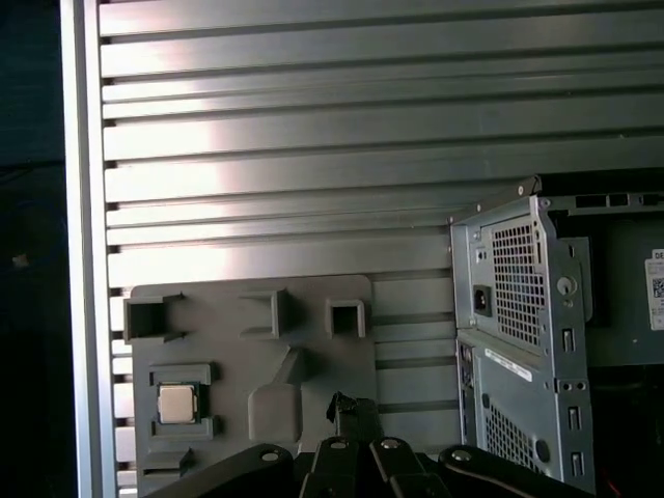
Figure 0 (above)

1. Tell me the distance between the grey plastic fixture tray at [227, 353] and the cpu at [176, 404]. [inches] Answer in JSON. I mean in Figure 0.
{"estimate_in": 2.3}
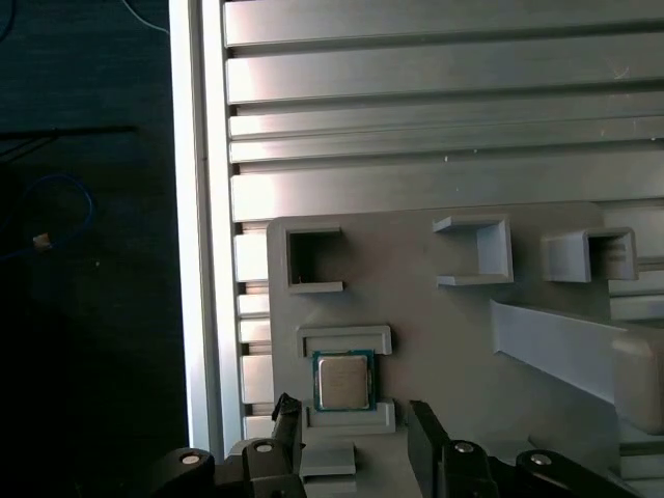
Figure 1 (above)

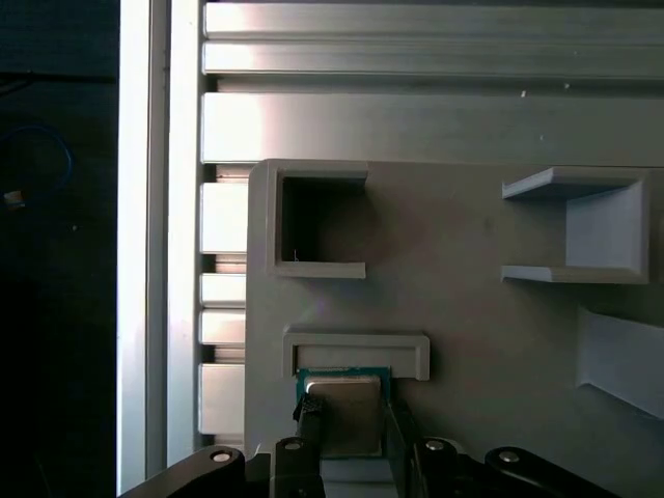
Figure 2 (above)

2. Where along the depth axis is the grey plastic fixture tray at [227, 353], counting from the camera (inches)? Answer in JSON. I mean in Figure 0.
{"estimate_in": 14.5}
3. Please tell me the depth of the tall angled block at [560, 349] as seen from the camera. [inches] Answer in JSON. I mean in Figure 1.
{"estimate_in": 7.3}
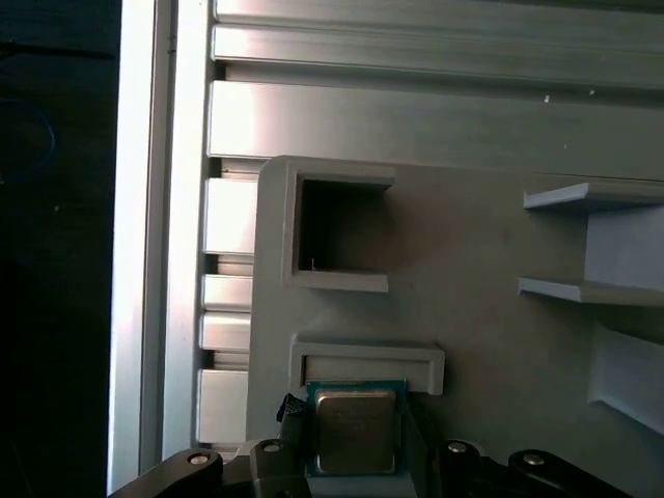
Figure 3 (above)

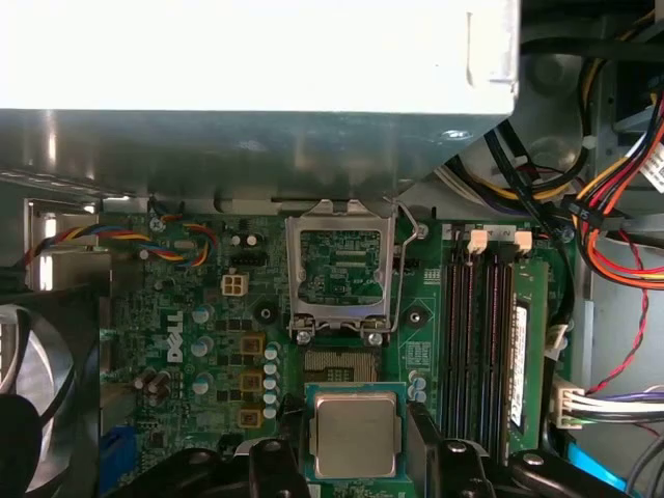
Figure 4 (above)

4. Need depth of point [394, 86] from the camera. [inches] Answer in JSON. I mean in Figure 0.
{"estimate_in": 15.0}
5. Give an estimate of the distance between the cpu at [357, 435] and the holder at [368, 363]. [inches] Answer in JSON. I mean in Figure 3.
{"estimate_in": 1.0}
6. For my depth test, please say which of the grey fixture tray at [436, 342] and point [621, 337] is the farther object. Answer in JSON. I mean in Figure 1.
{"estimate": "grey fixture tray at [436, 342]"}
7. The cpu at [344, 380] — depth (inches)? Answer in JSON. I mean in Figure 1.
{"estimate_in": 9.7}
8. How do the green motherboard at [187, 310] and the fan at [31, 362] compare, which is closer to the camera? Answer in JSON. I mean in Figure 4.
{"estimate": "fan"}
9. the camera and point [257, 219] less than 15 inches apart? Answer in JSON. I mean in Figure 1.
{"estimate": true}
